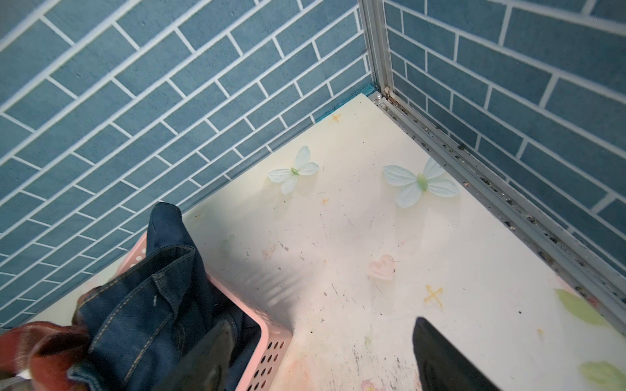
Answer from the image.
From the current fingertip position, the basket located at 274,341 is reached by moving 2.0 inches to the left, 6.8 inches down and 4.2 inches forward.
Compared with the fingertips, the denim located at 142,311 sits off to the side by 6.9 inches to the left.
The forward offset of the denim located at 142,311 from the gripper's fingertips along the gripper's axis is 3.6 inches.
